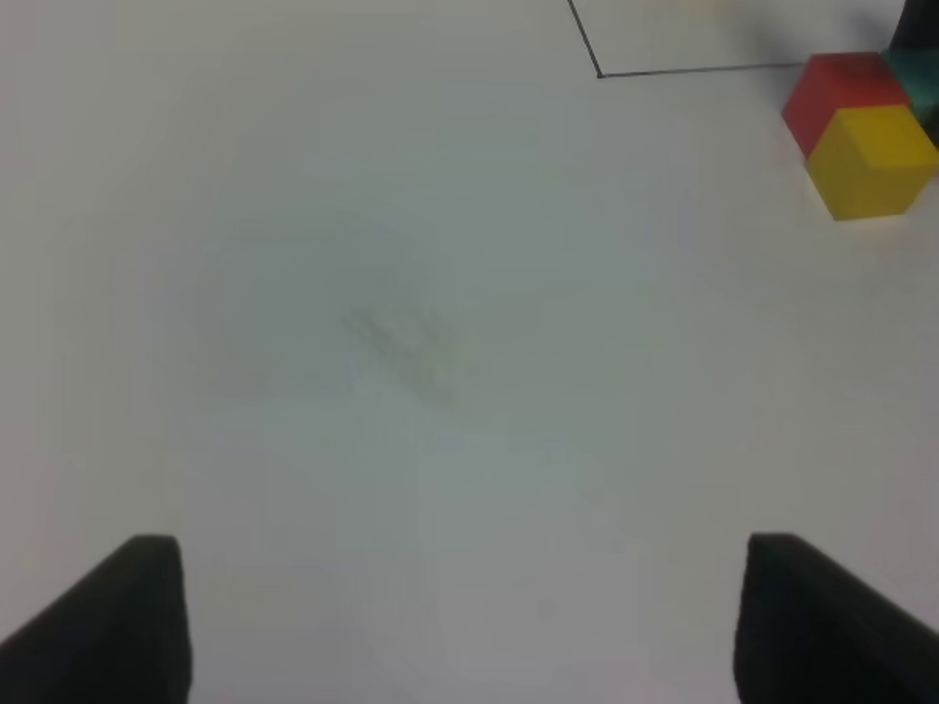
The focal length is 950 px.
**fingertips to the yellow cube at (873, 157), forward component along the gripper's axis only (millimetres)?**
Still 313 mm.

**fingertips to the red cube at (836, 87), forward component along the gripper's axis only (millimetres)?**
Still 346 mm.

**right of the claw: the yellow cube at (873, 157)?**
Yes.

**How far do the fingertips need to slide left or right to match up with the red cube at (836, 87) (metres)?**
Maybe 0.177 m to the right.

